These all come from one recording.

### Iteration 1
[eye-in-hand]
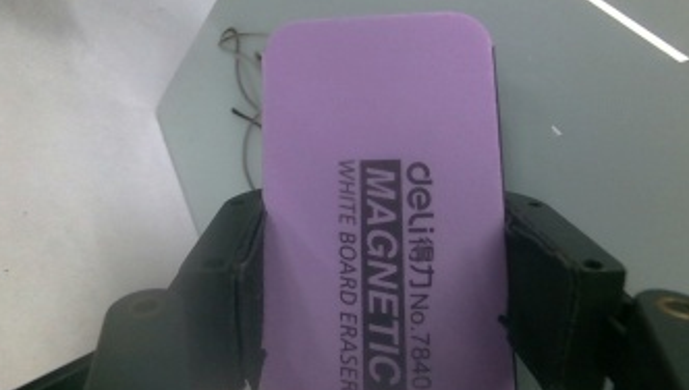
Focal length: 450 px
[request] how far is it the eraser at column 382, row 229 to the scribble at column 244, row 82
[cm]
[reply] Somewhere around 12.5 cm.
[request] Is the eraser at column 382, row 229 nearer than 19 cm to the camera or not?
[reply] yes
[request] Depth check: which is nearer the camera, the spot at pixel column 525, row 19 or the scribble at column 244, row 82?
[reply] I'd say the spot at pixel column 525, row 19.

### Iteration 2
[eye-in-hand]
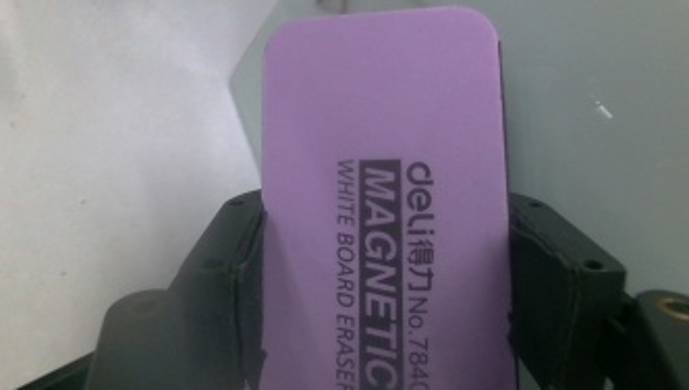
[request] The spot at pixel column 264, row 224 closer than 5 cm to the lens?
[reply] no
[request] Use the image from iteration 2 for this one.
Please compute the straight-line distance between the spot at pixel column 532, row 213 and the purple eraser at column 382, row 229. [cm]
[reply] 2.8 cm or so.
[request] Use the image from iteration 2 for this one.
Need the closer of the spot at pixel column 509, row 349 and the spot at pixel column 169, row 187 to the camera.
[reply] It looks like the spot at pixel column 509, row 349 is nearer.
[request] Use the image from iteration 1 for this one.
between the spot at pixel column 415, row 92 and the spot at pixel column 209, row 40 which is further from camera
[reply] I'd go with the spot at pixel column 209, row 40.
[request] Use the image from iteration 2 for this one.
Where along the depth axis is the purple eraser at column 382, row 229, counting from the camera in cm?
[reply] The depth is 8.1 cm.
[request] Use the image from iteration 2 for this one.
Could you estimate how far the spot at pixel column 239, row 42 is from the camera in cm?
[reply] Roughly 22.5 cm from the viewpoint.
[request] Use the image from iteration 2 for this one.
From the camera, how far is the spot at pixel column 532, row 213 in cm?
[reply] Looks like 8.3 cm.
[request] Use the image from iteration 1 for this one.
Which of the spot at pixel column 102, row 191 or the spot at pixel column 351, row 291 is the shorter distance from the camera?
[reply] The spot at pixel column 351, row 291 is closer.
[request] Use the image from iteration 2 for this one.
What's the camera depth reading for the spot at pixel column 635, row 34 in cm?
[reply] Its depth is about 9.1 cm.
